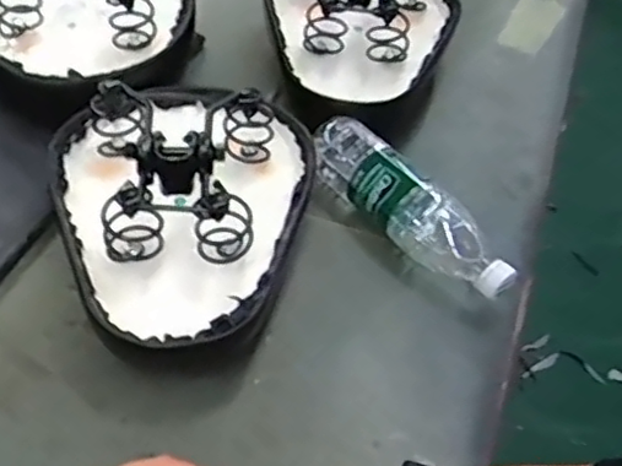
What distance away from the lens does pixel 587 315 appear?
1.590m

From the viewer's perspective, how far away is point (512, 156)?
2.533 ft

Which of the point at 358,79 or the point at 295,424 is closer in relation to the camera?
the point at 295,424

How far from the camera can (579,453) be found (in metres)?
1.314

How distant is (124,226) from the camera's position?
56.3 centimetres

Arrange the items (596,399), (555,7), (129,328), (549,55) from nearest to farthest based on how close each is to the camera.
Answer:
(129,328) → (549,55) → (555,7) → (596,399)

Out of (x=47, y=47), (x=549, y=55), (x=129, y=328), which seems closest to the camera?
(x=129, y=328)

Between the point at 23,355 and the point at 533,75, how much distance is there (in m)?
0.639

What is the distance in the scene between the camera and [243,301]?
0.560 metres

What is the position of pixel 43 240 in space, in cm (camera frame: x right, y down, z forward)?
(-23.0, 0.7, 63.6)

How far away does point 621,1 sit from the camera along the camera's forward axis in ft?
8.424

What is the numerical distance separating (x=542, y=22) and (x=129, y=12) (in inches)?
22.00

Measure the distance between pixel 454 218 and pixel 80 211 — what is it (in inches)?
12.21

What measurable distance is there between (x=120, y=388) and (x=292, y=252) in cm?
18.8

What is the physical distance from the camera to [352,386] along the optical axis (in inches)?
23.04

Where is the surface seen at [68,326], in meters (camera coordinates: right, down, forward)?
(-0.197, 0.076, 0.599)

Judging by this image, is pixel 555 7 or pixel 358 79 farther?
pixel 555 7

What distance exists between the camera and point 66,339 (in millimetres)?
590

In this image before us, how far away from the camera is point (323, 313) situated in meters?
0.620

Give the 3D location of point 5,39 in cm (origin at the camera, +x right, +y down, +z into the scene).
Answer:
(-30.0, -19.0, 72.6)

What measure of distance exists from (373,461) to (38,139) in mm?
435

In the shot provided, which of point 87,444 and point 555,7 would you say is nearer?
point 87,444

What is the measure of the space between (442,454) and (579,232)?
4.042ft
